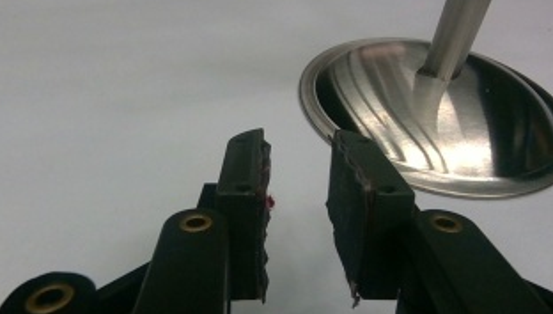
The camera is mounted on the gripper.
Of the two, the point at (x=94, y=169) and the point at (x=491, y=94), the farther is the point at (x=491, y=94).
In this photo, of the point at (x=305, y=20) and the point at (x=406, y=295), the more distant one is the point at (x=305, y=20).
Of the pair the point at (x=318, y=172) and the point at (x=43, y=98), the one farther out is the point at (x=43, y=98).
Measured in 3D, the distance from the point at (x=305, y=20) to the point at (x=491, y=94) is 5.5 inches.
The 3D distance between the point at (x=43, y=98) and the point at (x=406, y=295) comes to 8.0 inches.
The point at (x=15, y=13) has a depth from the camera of 10.7 inches.
